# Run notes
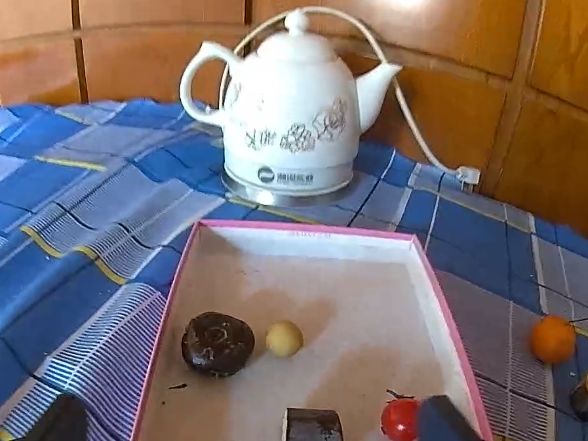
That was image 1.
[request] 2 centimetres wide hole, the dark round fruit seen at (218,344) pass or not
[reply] No
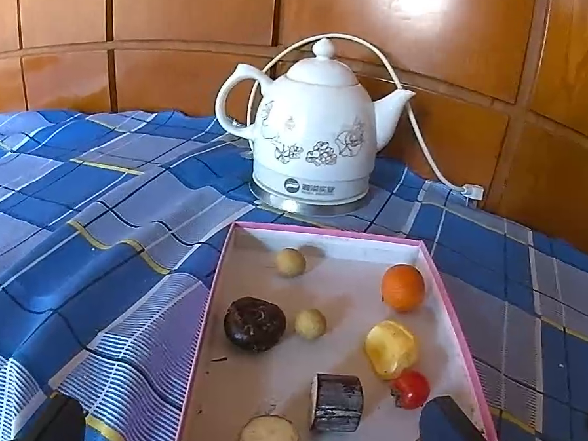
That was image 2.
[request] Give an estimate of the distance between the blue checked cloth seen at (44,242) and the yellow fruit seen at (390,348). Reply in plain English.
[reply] In the real scene, the blue checked cloth seen at (44,242) and the yellow fruit seen at (390,348) are separated by 33.5 centimetres, point to point.
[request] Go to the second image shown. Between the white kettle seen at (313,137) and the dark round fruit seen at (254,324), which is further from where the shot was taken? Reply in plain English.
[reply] Seen from the camera, of the dark round fruit seen at (254,324) and the white kettle seen at (313,137) the further one is the white kettle.
